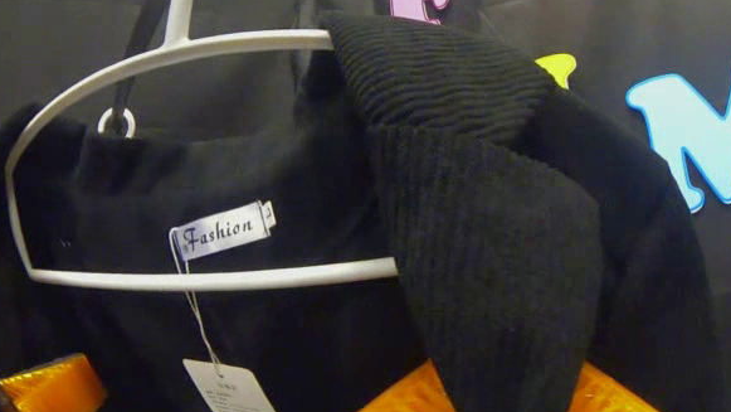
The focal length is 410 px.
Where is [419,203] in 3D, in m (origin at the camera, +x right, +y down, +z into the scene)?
(0.014, -0.001, 0.102)

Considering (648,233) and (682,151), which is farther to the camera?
(682,151)

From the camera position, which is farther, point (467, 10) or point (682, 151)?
point (467, 10)

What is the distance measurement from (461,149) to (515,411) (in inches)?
2.99

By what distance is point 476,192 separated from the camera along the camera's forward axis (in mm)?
97

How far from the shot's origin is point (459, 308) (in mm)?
94

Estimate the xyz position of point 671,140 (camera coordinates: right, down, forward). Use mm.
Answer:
(525, -124, 544)

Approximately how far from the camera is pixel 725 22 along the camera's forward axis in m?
0.437

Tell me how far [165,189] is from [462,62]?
146 millimetres

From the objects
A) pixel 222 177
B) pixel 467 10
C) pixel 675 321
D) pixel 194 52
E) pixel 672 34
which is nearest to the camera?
pixel 675 321

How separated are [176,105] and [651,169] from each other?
1.127 m

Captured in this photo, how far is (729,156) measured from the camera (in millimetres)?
466

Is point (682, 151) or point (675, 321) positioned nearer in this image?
point (675, 321)

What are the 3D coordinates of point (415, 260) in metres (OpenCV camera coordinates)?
(0.012, 0.015, 0.100)

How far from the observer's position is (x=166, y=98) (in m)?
0.979

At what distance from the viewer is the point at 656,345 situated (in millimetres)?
110

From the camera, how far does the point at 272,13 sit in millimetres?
1189

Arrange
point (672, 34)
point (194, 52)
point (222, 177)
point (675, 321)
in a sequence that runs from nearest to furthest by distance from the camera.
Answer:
point (675, 321) < point (194, 52) < point (222, 177) < point (672, 34)

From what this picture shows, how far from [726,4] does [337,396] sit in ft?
2.886

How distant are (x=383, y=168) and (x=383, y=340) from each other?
78 millimetres

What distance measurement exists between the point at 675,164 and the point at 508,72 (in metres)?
0.647

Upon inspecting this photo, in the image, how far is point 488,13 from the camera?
0.821 metres

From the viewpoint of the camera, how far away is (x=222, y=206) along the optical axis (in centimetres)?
16.6
